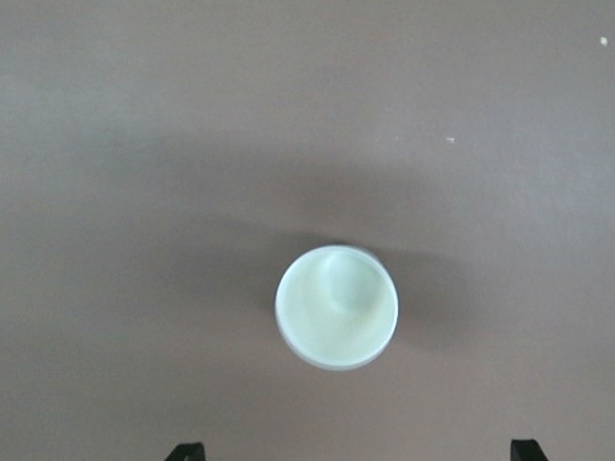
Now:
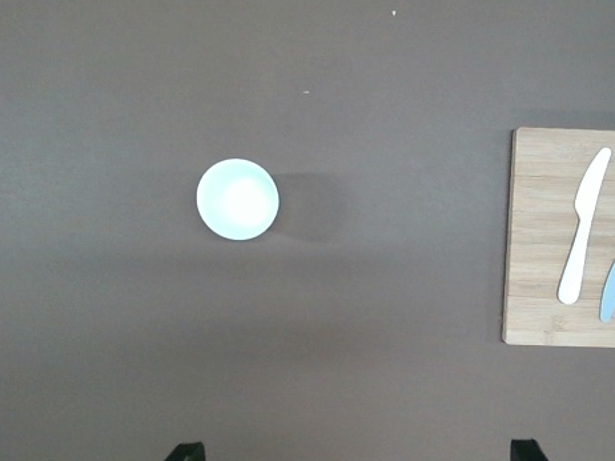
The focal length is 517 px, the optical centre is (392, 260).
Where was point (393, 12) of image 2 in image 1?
[600, 39]
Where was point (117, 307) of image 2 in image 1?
[145, 387]
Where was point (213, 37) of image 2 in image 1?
[330, 39]
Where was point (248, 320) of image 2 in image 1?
[314, 437]
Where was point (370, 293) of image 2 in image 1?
[489, 433]
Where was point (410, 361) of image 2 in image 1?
out of view
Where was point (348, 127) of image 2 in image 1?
[503, 199]
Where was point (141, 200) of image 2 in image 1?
[195, 253]
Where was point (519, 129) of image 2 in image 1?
out of view
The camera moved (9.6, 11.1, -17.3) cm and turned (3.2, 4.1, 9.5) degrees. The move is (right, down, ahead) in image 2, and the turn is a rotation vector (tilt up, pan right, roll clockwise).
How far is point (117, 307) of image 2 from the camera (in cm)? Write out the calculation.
Same point in image 1: (145, 387)
Lens distortion: small
With the camera's turn undone = (145, 387) rotated by (-3.2, -4.1, -9.5) degrees = (122, 468)
Disparity in y = 468 - 307 = 161 px
Pixels from centre = 468 - 260 = 208 px
Depth = (focal length * move down - pixels from centre * move ahead) / disparity = (517 * 11.1 - 208 * (-17.3)) / 161 = (5738.7 - (-3598.4)) / 161 = 9337.1 / 161 = 58.0 cm
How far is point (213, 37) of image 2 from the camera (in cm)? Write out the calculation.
Same point in image 1: (330, 39)
Lens distortion: small
With the camera's turn undone = (330, 39) rotated by (-3.2, -4.1, -9.5) degrees = (261, 86)
Disparity in y = 86 - 37 = 49 px
Pixels from centre = 86 - 260 = -174 px
Depth = (focal length * move down - pixels from centre * move ahead) / disparity = (517 * 11.1 - (-174) * (-17.3)) / 49 = (5738.7 - 3010.2) / 49 = 2728.5 / 49 = 55.7 cm
